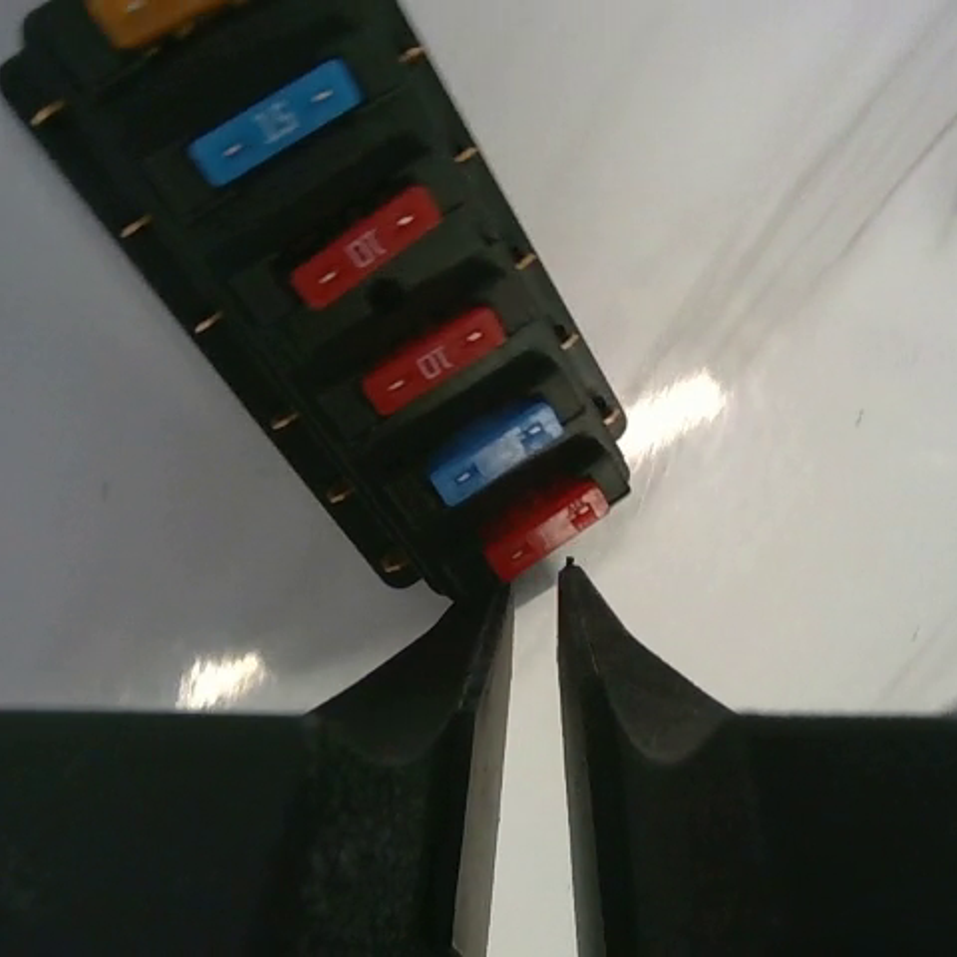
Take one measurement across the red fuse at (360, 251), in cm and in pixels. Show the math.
True span ≈ 2.3 cm
Endpoints: (300, 296), (432, 199)
Span in pixels = √((432 − 300)² + (296 − 199)²) = 164 px
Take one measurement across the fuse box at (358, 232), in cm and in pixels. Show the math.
True span ≈ 5.0 cm
Endpoints: (204, 353), (474, 141)
Span in pixels = √((474 − 204)² + (353 − 141)²) = 343 px
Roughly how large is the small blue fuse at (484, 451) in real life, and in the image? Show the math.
True span ≈ 2.2 cm
Endpoints: (433, 486), (550, 409)
Span in pixels = √((550 − 433)² + (486 − 409)²) = 140 px
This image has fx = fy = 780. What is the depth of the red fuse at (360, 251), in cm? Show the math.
Distance from the camera = focal length × true span / span in pixels = 780 × 2.3 / 164 = 10.9 cm
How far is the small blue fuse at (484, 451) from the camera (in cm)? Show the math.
Distance from the camera = focal length × true span / span in pixels = 780 × 2.2 / 140 = 12.3 cm
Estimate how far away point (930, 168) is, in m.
0.154
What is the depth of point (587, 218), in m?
0.134
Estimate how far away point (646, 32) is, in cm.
12.7
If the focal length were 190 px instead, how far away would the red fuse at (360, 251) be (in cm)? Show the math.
Distance from the camera = focal length × true span / span in pixels = 190 × 2.3 / 164 = 2.7 cm
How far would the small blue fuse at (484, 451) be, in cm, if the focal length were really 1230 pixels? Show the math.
Distance from the camera = focal length × true span / span in pixels = 1230 × 2.2 / 140 = 19.3 cm
